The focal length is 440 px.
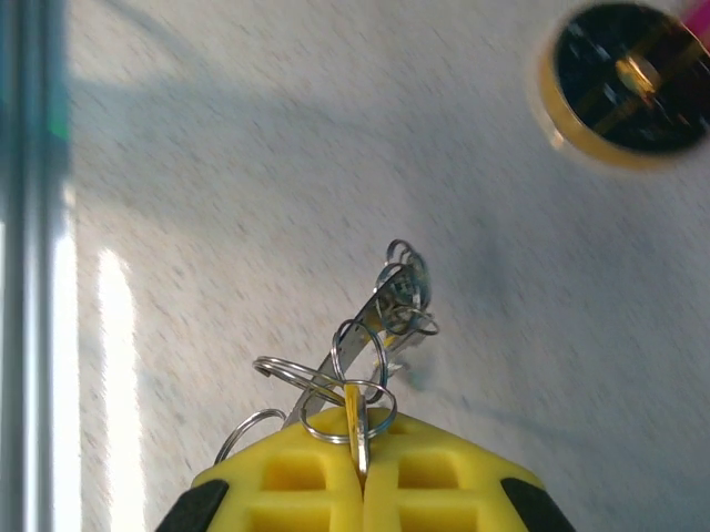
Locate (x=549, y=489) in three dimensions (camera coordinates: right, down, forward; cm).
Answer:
(13.3, 15.1, 29.6)

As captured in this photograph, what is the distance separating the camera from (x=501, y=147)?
35.5 cm

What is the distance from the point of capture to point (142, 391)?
28.2 cm

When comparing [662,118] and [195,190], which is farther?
[662,118]

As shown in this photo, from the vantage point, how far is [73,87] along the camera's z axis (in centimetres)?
32.6

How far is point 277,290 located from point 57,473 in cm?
17.7

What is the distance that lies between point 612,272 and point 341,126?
0.797ft

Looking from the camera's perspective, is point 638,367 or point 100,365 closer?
point 100,365

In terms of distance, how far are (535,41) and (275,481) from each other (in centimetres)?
43.1

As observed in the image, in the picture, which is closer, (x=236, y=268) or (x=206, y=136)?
(x=236, y=268)

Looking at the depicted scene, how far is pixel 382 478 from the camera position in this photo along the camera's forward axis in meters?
0.06

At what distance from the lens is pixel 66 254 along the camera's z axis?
0.30 meters

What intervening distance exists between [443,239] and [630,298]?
0.15 metres

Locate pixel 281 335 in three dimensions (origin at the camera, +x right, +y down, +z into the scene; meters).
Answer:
(-0.052, 0.045, 0.300)

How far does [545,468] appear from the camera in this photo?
11.77 inches

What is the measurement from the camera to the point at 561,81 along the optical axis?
35.4 centimetres

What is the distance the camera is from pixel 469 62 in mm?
371

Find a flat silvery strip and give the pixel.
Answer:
[353,338]
